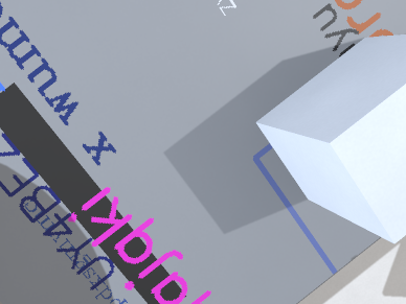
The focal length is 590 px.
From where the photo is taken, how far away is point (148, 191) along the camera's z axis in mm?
176

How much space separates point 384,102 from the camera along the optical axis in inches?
5.41

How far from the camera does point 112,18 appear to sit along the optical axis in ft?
0.546

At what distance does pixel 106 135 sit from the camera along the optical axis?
6.71 inches

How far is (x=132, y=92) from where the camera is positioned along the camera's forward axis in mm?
171

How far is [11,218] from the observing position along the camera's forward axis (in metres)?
0.167

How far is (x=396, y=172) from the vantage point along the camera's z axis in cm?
14.1

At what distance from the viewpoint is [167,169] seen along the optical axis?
177 mm

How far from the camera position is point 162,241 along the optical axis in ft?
0.589
